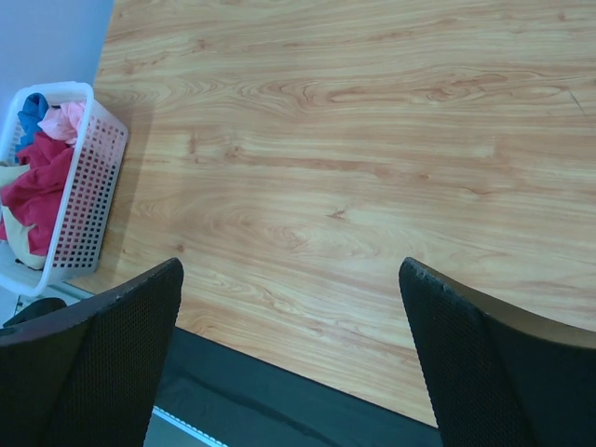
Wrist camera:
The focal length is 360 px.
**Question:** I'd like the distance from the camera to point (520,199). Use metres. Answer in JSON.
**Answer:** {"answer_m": 0.361}

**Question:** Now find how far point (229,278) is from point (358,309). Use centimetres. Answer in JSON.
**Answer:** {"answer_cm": 18.9}

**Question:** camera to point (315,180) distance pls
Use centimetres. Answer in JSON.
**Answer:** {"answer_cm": 47.2}

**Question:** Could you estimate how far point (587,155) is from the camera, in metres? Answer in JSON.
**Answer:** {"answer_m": 0.341}

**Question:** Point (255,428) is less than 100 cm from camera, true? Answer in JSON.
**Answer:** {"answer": true}

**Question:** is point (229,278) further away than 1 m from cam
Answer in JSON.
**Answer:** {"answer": false}

